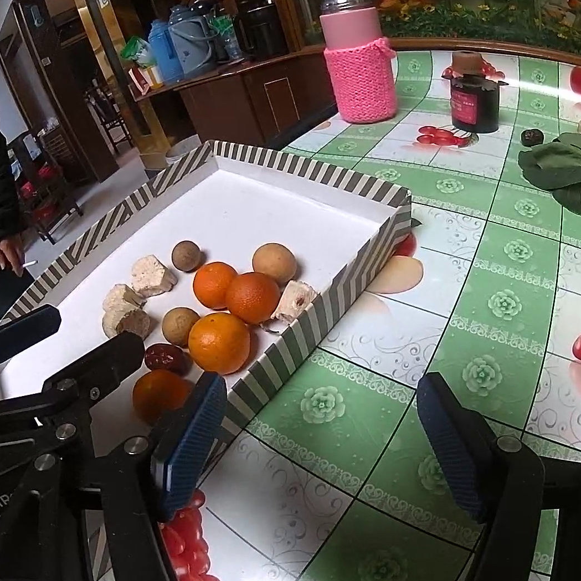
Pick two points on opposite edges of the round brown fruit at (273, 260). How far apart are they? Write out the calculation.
True size ≈ 2.8 cm
Edge pixels: (256, 251), (295, 273)
Apparent size = √((295 - 256)² + (273 - 251)²) = 45 px
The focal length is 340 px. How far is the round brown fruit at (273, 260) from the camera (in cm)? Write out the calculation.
Depth = focal length · true size / apparent size = 340 · 2.8 / 45 = 21.2 cm
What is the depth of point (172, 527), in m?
0.128
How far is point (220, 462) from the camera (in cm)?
15.1
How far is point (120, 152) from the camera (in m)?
3.487
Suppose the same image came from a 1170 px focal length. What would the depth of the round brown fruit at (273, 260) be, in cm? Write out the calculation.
Depth = focal length · true size / apparent size = 1170 · 2.8 / 45 = 72.8 cm
